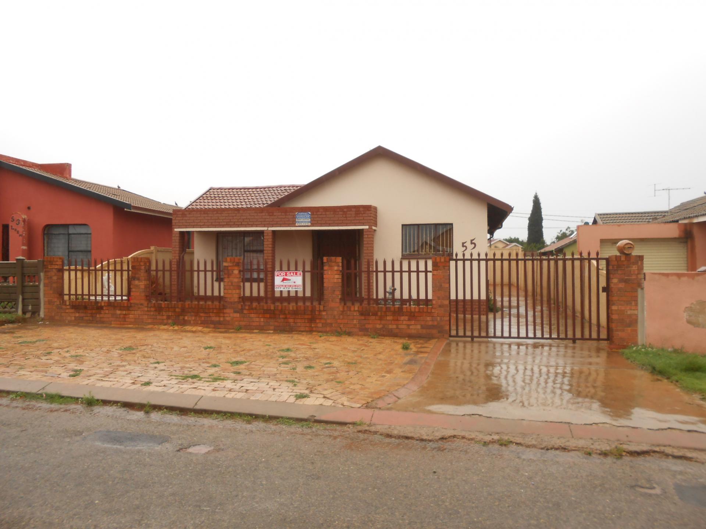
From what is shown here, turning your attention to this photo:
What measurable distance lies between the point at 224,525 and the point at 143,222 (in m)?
18.5

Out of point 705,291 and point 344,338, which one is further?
point 344,338

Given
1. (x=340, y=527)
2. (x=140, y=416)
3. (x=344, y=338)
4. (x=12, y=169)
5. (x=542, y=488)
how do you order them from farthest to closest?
(x=12, y=169), (x=344, y=338), (x=140, y=416), (x=542, y=488), (x=340, y=527)

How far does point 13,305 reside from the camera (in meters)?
12.6

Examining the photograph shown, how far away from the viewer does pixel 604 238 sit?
19.8 meters

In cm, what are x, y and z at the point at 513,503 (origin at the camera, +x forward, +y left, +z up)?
(362, -111, -166)

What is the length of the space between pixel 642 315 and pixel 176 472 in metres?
7.99

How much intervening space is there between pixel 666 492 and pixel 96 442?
472cm

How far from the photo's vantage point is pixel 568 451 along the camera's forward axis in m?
4.69

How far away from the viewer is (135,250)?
63.9 ft

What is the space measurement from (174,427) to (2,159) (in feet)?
64.4

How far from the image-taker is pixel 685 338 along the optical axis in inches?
336

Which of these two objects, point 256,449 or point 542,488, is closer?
point 542,488

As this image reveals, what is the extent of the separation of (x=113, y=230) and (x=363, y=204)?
8779 mm

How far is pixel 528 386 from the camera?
22.0 feet

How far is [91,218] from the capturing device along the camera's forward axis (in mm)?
18062

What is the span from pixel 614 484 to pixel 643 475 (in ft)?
1.20

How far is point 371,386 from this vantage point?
669cm

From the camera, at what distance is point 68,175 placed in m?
22.4

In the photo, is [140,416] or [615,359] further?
[615,359]

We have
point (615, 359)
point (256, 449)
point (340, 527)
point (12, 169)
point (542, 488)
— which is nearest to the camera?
point (340, 527)

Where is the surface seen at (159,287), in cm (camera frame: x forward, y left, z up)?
(1570, 581, -69)

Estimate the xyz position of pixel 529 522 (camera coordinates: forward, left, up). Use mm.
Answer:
(3373, -1136, -1662)
